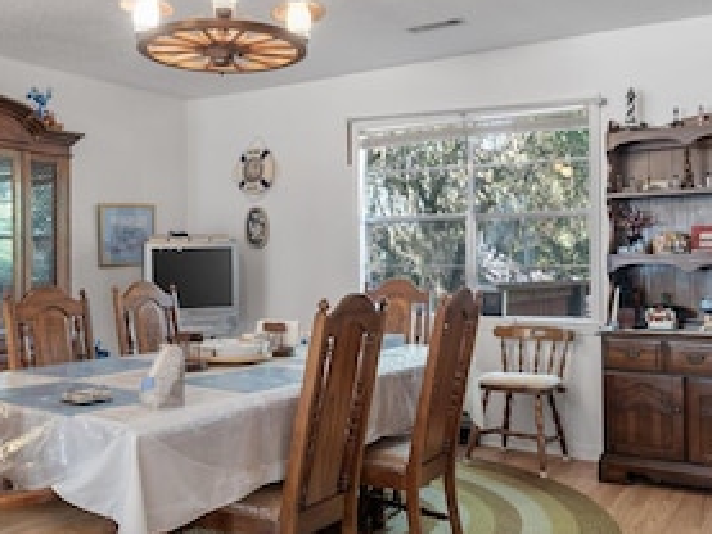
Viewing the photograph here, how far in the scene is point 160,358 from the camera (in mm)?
2290

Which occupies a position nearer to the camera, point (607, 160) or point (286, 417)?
point (286, 417)

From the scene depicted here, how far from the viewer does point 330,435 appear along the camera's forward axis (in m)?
2.47

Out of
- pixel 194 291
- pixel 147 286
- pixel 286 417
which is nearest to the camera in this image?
pixel 286 417

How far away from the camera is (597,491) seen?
4290 mm

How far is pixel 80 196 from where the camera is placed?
5468 mm

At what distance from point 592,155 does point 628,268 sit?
713mm

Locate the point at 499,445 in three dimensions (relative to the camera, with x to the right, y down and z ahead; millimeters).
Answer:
(873, 1113, 5217)

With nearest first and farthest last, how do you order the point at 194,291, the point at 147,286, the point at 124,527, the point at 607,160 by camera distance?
the point at 124,527 → the point at 147,286 → the point at 607,160 → the point at 194,291

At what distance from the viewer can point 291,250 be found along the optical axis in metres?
5.98

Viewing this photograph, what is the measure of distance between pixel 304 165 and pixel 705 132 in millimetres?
2645

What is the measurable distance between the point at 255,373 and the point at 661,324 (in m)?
2.51

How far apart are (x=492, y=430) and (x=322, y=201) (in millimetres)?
1984

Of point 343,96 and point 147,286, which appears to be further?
point 343,96

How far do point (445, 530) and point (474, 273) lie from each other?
2205 millimetres

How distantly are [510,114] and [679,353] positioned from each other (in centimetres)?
181

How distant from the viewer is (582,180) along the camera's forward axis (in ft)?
16.8

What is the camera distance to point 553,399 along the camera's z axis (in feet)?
16.4

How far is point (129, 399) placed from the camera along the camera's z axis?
239cm

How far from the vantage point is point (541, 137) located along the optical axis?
5.22 m

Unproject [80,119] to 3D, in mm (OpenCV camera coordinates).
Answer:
(-1919, -1027, 5472)

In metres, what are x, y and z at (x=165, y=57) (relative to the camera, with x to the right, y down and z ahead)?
(-0.69, -0.75, 2.86)

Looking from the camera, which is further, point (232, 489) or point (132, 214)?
point (132, 214)
